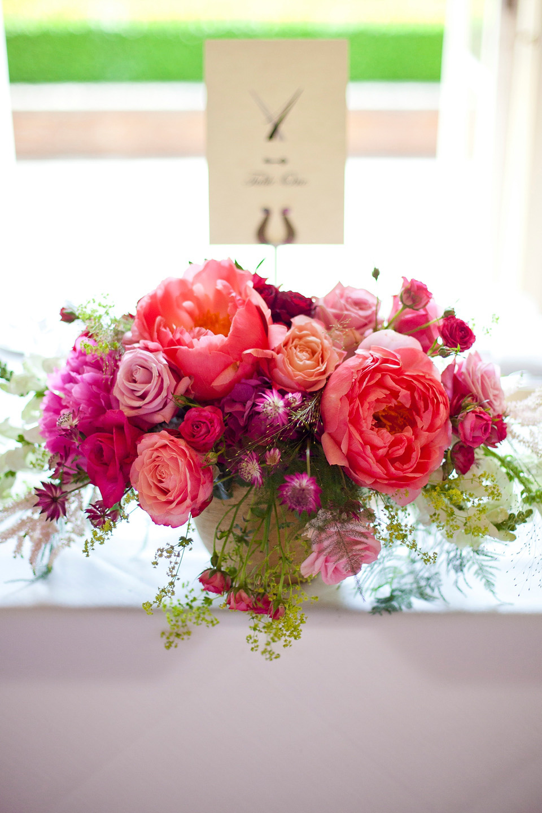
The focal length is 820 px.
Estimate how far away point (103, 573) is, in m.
0.611
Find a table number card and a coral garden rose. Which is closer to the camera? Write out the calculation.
Table number card: at (275, 139), depth ~ 74.4 cm
Coral garden rose: at (386, 419), depth ~ 53.3 cm
Compare the depths: 53.3 < 74.4
Closer to the camera: coral garden rose
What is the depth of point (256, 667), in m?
0.553
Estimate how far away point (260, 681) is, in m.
0.551
